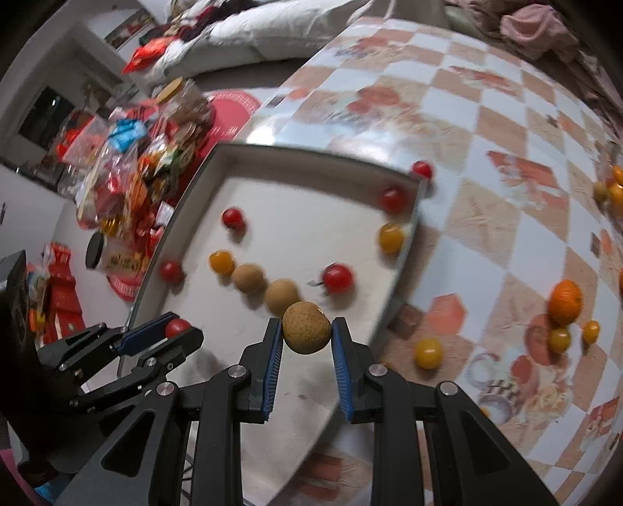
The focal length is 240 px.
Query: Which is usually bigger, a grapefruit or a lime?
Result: A grapefruit
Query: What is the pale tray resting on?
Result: The pale tray is resting on a table with a checked pattern.
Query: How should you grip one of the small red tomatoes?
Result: Close the jaws slowly and squeeze only lightly so the soft skin doesn't split.
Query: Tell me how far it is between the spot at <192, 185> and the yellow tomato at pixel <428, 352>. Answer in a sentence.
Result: Measured point to point, the spot at <192, 185> and the yellow tomato at pixel <428, 352> are 10.0 in apart.
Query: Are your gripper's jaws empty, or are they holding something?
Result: Holding something
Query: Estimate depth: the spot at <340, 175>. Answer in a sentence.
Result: From where the picture was taken, the spot at <340, 175> is about 7.5 in away.
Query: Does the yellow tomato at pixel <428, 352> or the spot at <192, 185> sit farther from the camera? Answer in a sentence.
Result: Of the pair the yellow tomato at pixel <428, 352> and the spot at <192, 185>, the one farther out is the spot at <192, 185>.
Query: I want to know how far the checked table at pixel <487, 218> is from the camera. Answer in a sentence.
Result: The z-distance from the camera to the checked table at pixel <487, 218> is 6.1 in.
